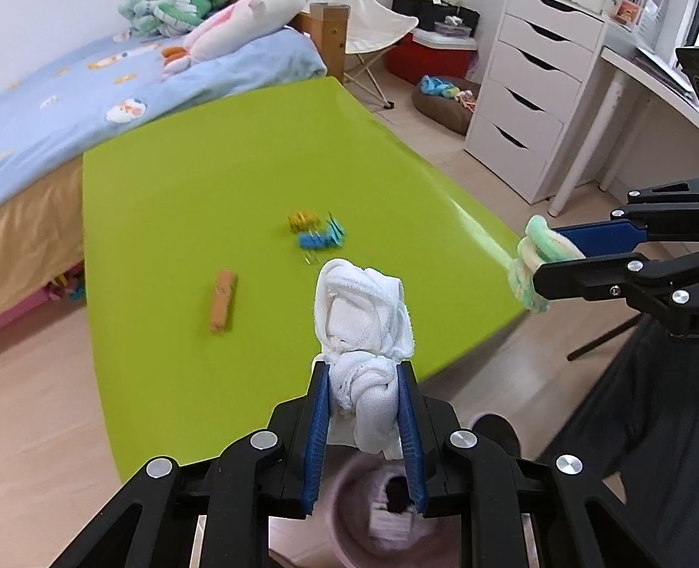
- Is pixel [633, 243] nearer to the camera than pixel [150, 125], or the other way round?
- pixel [633, 243]
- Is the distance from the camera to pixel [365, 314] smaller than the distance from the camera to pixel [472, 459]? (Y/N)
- N
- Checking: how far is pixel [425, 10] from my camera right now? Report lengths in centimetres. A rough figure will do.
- 129 centimeters
